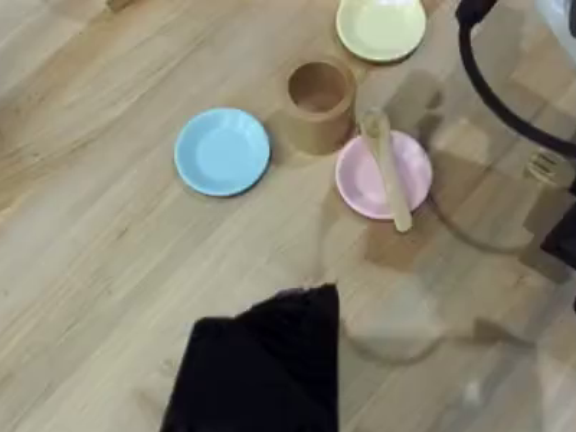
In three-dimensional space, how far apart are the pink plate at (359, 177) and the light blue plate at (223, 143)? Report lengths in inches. 4.7
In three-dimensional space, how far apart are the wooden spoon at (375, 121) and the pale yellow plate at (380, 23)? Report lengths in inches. 4.1
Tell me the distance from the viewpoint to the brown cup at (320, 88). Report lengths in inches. 16.8
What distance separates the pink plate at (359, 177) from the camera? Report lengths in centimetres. 43.7
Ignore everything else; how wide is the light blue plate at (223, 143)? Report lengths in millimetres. 79
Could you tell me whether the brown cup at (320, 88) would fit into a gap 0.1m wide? Yes.
